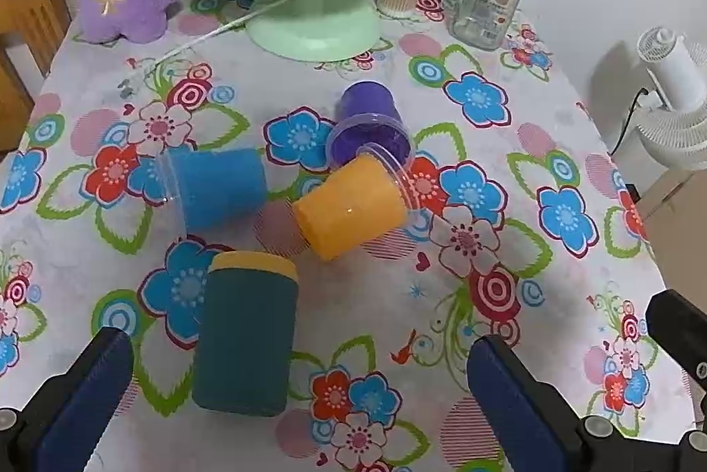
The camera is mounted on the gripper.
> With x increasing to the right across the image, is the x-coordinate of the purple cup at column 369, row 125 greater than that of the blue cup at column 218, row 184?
yes
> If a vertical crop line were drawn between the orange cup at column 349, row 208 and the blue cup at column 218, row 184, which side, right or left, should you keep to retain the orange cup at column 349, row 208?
right
